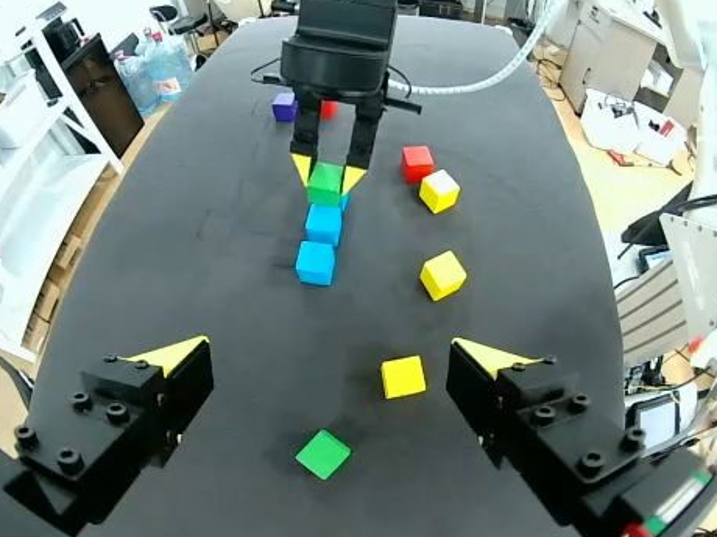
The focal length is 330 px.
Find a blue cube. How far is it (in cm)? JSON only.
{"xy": [315, 262], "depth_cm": 30.4}
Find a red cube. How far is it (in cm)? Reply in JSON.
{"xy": [418, 165], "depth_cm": 35.7}
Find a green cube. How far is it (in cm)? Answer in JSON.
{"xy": [324, 450], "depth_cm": 21.0}
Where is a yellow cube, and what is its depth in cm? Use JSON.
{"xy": [401, 372], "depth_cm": 23.8}
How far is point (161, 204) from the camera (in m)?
0.401
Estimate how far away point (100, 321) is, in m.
0.310
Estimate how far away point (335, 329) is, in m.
0.293
